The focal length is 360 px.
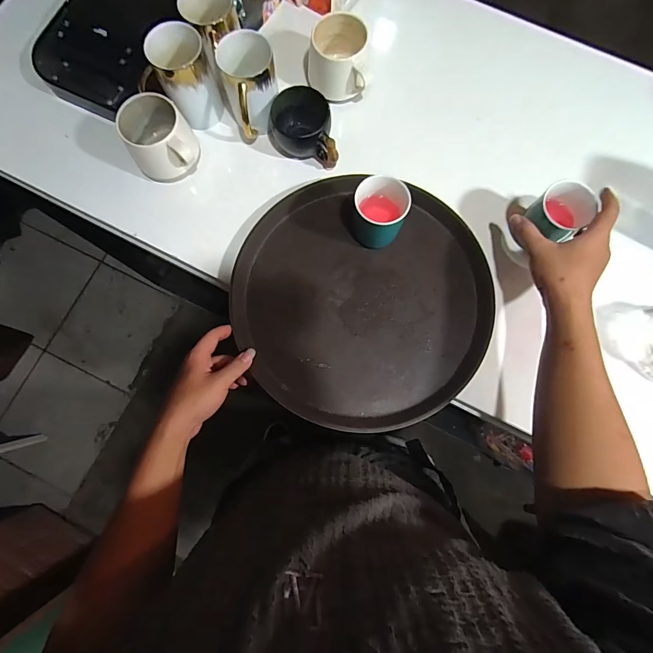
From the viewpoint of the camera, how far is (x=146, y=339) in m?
1.437

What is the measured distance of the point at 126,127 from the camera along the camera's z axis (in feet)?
1.567

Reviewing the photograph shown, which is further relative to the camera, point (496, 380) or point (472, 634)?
point (496, 380)

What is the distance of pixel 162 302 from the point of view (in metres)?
1.431

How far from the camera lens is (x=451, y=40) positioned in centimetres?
57.3

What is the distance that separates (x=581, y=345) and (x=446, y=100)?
0.444 metres

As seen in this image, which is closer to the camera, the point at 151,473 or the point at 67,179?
the point at 151,473

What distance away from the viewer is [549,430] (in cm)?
36.8

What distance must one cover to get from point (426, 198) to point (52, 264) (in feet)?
5.100

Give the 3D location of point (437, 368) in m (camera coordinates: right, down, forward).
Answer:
(0.146, 0.054, 0.472)

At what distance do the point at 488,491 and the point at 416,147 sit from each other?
115.8cm

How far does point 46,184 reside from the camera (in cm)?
54.9

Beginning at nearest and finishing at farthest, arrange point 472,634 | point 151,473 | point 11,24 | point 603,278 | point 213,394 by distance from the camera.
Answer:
point 472,634 → point 151,473 → point 213,394 → point 603,278 → point 11,24

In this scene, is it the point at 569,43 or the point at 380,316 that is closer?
the point at 380,316

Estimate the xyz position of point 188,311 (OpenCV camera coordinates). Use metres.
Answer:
(-0.547, -0.059, 1.440)

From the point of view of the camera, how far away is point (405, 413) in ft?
1.470

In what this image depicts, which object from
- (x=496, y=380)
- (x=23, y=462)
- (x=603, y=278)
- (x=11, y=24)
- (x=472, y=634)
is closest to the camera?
(x=472, y=634)

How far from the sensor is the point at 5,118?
557mm

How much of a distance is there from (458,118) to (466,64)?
8.5 centimetres

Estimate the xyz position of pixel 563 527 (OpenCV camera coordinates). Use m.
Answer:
(0.198, 0.168, 0.298)

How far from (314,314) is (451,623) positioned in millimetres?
357

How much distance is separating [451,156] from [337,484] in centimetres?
52.6

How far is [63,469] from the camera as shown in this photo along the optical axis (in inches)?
52.69
